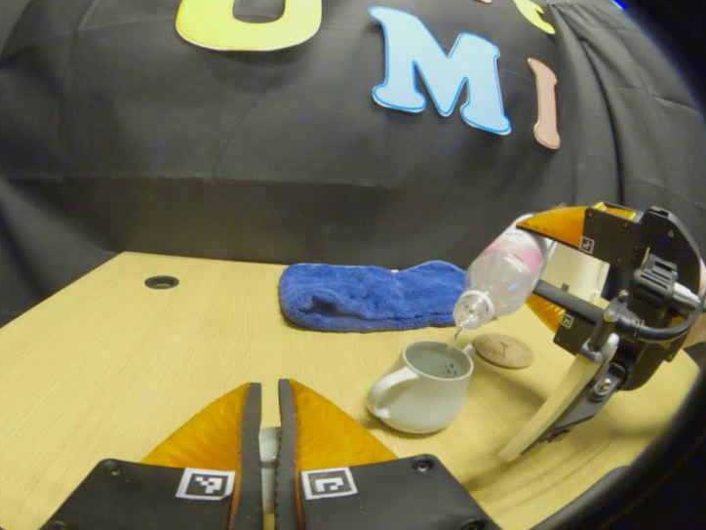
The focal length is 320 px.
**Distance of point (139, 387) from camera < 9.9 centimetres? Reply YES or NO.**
NO

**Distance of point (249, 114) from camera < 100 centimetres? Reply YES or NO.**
YES

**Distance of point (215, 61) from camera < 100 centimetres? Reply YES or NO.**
YES

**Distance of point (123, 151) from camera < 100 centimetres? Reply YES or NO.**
YES

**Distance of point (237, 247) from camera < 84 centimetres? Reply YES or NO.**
YES

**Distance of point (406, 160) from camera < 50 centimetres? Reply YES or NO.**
NO

